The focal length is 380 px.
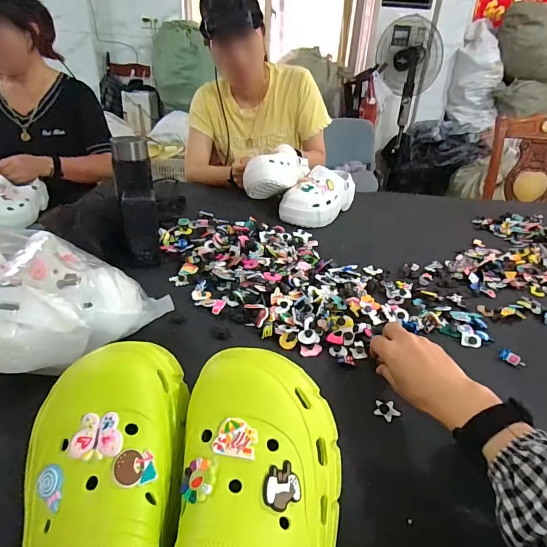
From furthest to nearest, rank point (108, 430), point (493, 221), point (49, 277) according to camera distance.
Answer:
point (493, 221), point (49, 277), point (108, 430)

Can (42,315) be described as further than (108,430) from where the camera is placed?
Yes

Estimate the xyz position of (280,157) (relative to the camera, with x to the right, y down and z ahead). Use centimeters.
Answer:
(1.6, -27.1, 88.1)

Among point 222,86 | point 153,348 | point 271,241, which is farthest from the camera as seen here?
point 222,86

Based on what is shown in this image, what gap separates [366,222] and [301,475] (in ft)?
2.51

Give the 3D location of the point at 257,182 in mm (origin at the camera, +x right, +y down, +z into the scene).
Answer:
(-35, -204, 849)

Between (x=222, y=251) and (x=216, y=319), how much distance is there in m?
0.20

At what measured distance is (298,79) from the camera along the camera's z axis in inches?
41.05

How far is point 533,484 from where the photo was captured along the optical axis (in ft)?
0.90

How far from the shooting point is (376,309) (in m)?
0.58

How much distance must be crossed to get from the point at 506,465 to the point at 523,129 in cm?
175.1

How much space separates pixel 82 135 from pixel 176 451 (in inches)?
50.28

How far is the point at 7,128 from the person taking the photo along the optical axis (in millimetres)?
1165

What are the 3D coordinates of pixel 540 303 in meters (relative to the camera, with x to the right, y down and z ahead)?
(0.454, 0.051, 0.642)

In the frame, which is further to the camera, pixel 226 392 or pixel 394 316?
pixel 394 316

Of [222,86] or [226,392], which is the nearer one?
[226,392]

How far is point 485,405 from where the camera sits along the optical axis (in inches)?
13.50

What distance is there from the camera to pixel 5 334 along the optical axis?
0.36m

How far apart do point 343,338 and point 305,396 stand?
0.25 meters

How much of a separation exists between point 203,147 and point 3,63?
0.59 metres

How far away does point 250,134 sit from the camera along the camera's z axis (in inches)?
44.52

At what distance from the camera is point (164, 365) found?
30.0 centimetres

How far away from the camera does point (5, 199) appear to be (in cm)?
96.6
